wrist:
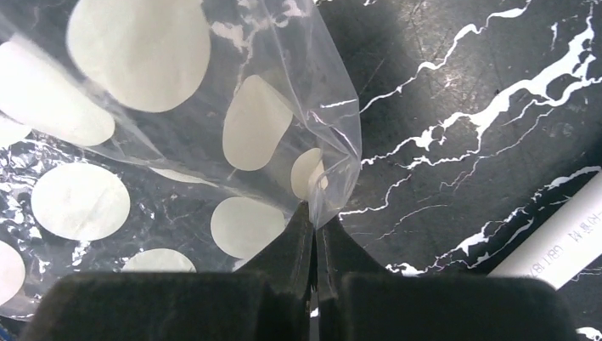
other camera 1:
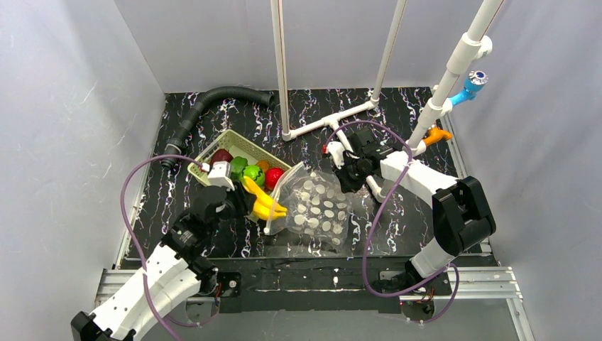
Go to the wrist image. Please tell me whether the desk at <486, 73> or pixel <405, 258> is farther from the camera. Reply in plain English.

Pixel <405, 258>.

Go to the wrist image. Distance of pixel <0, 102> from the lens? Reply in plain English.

The depth is 17.4 cm.

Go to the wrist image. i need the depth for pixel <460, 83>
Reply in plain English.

Depth: 17.0 cm.

